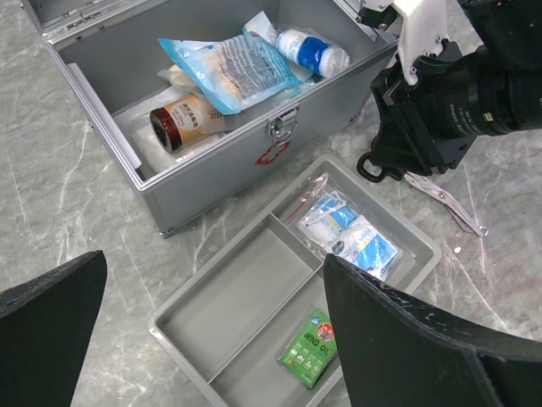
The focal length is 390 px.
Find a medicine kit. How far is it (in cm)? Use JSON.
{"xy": [242, 328], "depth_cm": 35.1}
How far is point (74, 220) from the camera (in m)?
0.383
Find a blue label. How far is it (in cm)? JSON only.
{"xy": [312, 46], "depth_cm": 37.8}
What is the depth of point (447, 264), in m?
0.377
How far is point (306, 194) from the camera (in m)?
0.390
